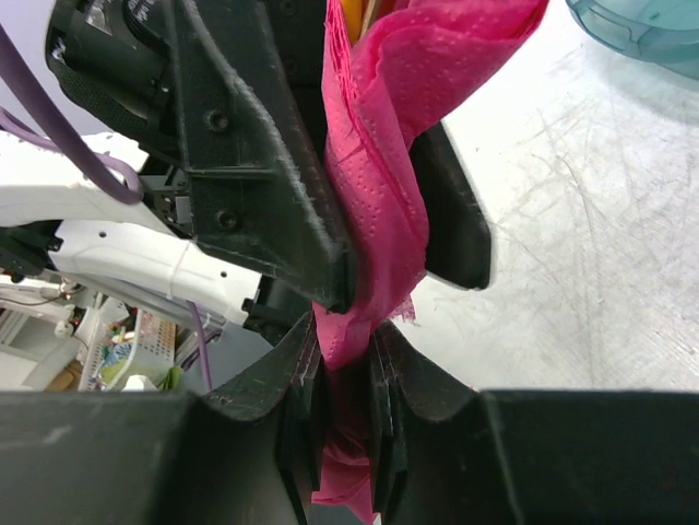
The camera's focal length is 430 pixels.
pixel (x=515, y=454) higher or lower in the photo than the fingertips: lower
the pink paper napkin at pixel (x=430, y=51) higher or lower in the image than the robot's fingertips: higher
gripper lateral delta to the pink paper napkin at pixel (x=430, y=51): right 20mm
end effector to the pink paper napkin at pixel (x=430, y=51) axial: 5mm
